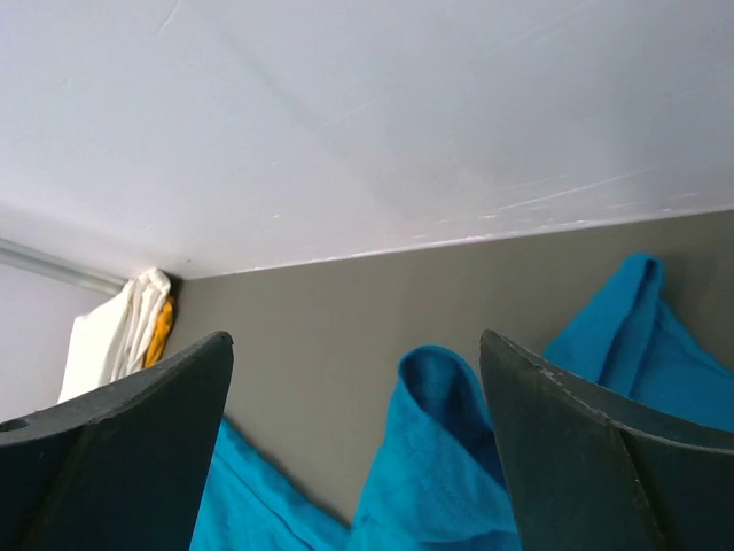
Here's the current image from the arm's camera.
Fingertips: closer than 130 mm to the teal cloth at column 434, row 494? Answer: yes
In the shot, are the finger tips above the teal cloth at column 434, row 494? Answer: yes
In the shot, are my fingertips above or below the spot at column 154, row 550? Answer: above
